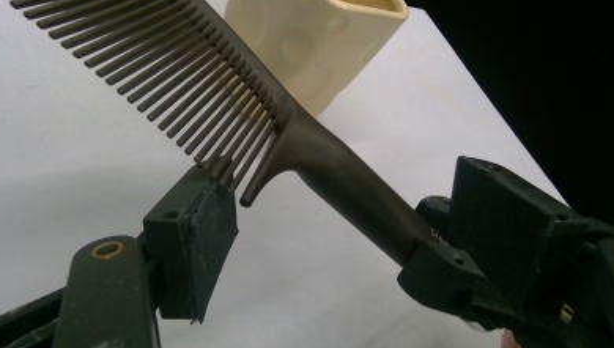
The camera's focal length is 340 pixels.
the surface at (366, 194) or the surface at (177, 203) farther away = The surface at (366, 194)
the surface at (224, 229) camera distance = 8.4 cm
nearer item, the surface at (427, 248) vs the surface at (95, 18) = The surface at (95, 18)
the surface at (462, 216) depth from viewpoint = 10.1 cm
depth to the surface at (202, 281) = 7.3 cm
